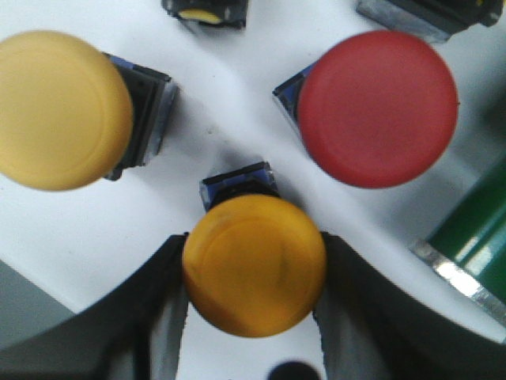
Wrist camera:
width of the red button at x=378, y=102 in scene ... 1.5 inches
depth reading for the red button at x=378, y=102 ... 3.6 inches
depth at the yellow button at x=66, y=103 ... 3.6 inches
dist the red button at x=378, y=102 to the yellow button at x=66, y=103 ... 2.9 inches
